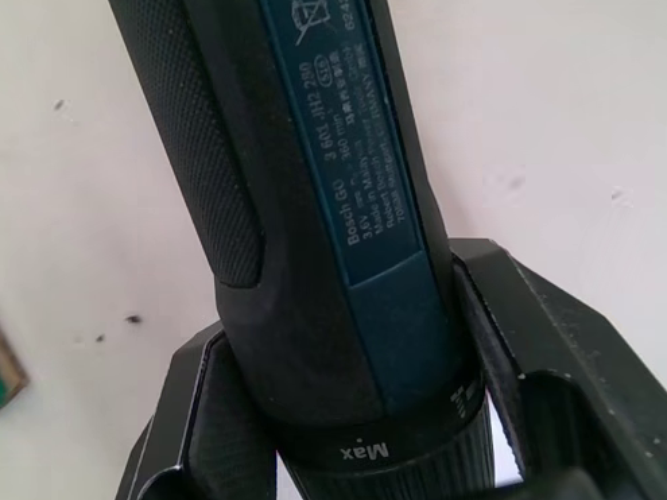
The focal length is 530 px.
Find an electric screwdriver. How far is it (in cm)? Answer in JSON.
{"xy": [263, 49], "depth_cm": 5.7}
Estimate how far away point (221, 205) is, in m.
0.064
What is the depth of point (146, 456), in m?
0.065
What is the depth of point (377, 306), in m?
0.066
